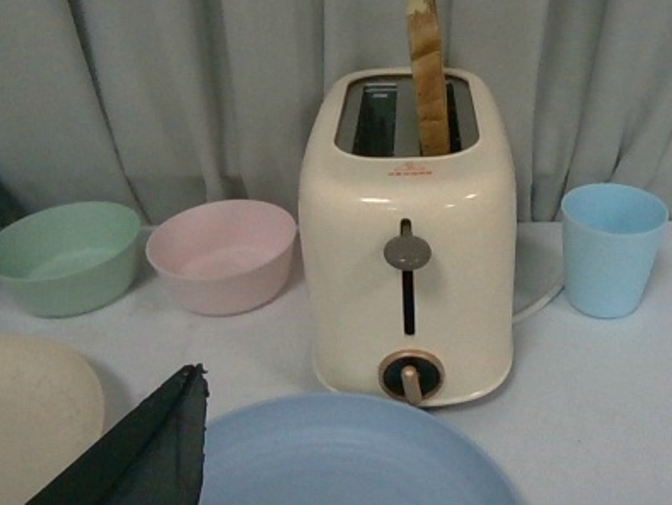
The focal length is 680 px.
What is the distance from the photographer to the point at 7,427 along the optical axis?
0.457m

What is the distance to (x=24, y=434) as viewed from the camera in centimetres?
45.1

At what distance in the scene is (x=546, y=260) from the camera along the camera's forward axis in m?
0.559

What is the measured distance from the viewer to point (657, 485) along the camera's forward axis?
0.376m

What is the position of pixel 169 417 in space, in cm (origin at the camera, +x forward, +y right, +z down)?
(9.1, -2.1, 2.1)

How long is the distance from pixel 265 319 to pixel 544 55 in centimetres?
29.7

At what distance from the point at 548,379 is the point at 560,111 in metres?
0.221

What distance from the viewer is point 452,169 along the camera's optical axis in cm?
37.3

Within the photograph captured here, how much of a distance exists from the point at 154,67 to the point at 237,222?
0.145m

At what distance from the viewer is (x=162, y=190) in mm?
626

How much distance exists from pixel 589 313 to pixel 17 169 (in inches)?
19.56

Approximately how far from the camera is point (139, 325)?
21.17 inches

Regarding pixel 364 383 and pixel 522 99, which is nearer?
pixel 364 383

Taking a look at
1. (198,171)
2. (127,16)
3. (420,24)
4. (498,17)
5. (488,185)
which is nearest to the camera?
(488,185)

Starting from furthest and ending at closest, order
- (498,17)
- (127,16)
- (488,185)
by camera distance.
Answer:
(127,16)
(498,17)
(488,185)

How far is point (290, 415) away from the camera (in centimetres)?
41.8

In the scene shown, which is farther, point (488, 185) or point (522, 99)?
point (522, 99)

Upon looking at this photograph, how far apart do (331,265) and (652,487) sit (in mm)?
221

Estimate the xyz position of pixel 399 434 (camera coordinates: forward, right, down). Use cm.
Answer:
(40.3, 3.8, 10.7)

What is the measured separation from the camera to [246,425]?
415 millimetres

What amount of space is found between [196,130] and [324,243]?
0.236 m

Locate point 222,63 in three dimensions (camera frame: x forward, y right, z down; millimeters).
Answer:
(544, -90, -150)

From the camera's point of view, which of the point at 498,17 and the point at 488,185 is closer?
the point at 488,185
